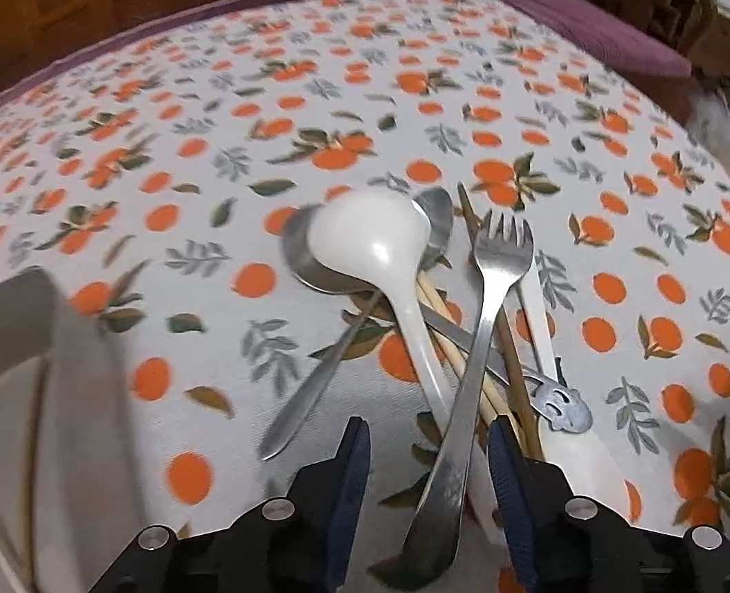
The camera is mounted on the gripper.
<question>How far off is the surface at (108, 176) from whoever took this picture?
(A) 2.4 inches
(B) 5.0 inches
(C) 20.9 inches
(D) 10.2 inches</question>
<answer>(D)</answer>
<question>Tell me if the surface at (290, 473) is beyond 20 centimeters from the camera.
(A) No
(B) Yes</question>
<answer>(A)</answer>
